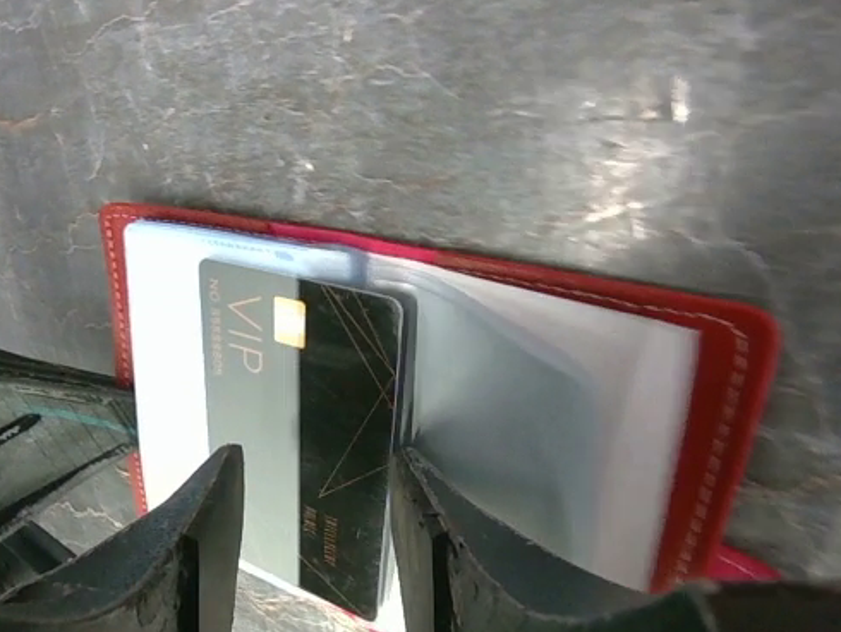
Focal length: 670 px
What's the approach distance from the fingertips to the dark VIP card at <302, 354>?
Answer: 20 mm
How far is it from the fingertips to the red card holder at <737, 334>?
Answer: 84 mm
